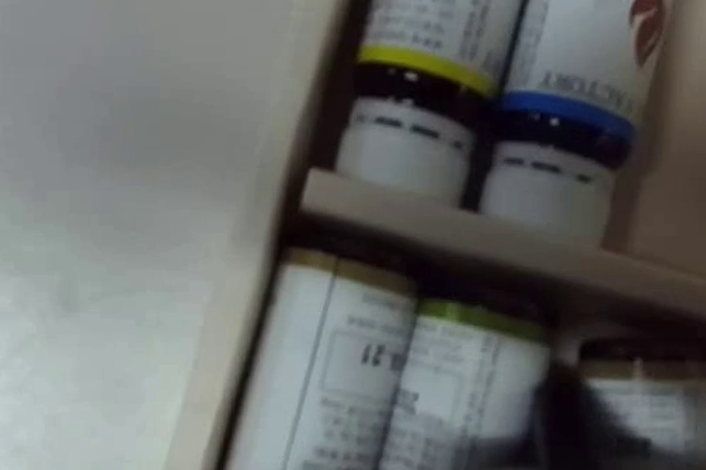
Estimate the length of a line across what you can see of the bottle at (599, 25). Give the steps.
True size ≈ 2.2 cm
Edge pixels: (525, 5), (662, 42)
Size in pixels = √((662 - 525)² + (42 - 5)²) = 142 px
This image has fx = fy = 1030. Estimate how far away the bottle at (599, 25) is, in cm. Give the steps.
Depth = focal length · true size / size in pixels = 1030 · 2.2 / 142 = 16.0 cm
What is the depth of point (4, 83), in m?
0.175
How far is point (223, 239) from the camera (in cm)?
17.9
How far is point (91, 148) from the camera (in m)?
0.177
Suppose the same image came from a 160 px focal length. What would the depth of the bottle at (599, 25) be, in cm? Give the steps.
Depth = focal length · true size / size in pixels = 160 · 2.2 / 142 = 2.5 cm
